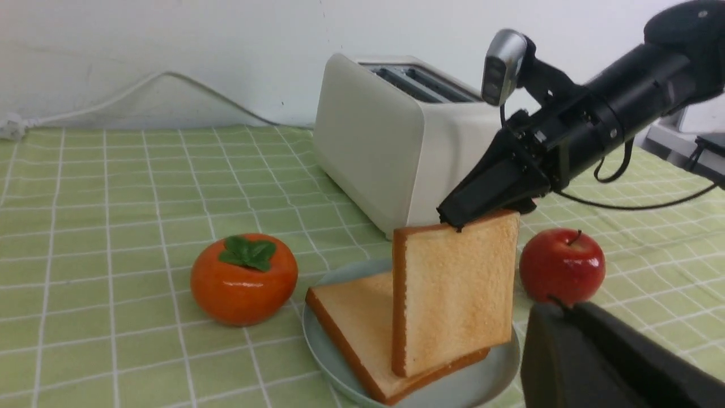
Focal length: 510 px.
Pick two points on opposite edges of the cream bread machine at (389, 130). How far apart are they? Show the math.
Actual span ≈ 18.4 cm
Edge pixels: (346, 193), (433, 67)
Span in pixels = √((433 − 346)² + (193 − 67)²) = 153 px
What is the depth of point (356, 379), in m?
0.389
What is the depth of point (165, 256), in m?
0.489
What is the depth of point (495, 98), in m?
0.435
